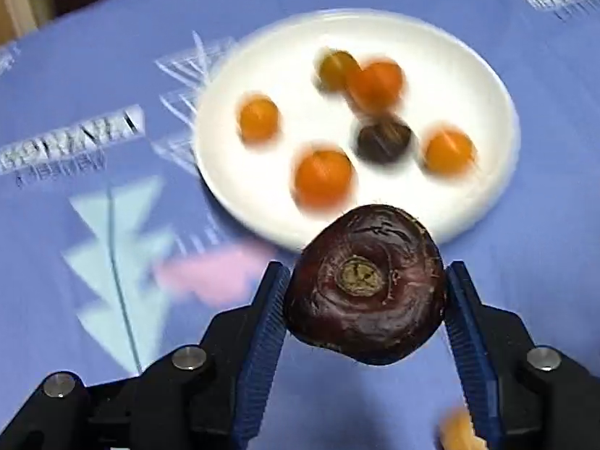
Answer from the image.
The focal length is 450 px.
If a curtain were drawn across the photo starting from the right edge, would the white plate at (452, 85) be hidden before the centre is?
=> Yes
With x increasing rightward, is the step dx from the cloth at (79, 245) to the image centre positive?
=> Yes
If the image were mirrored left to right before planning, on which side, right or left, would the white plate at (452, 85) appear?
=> Left
